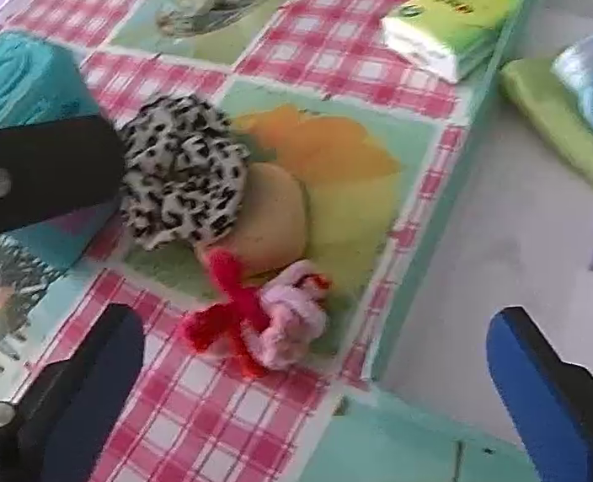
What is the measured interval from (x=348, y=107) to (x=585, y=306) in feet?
0.46

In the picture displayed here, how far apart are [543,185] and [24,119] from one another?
0.683 ft

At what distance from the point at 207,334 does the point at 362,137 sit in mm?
112

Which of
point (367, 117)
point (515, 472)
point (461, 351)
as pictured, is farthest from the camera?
point (367, 117)

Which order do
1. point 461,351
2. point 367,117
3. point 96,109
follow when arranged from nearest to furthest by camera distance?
point 461,351 < point 96,109 < point 367,117

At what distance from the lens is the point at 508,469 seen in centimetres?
15.1

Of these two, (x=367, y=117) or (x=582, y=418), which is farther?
(x=367, y=117)

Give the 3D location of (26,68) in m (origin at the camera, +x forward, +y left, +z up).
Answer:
(0.181, 0.111, 0.066)

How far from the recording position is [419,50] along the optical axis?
23.1cm

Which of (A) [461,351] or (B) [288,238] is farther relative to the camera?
(B) [288,238]

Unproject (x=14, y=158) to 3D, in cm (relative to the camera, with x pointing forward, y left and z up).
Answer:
(7.8, 4.8, 1.3)

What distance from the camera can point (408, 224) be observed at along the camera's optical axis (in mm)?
204

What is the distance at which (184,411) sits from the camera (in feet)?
0.62

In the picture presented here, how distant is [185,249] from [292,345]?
7.9 cm

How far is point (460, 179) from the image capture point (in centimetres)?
18.7

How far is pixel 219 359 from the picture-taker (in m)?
0.20

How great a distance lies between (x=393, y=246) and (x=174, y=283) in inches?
3.71

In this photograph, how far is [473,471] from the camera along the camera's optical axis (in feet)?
0.51

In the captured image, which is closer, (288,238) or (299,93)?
(288,238)

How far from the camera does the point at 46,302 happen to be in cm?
23.1

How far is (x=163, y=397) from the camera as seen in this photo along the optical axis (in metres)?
0.19

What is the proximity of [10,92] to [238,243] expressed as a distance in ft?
0.36

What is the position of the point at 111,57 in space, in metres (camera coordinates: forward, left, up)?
(0.313, 0.124, 0.118)
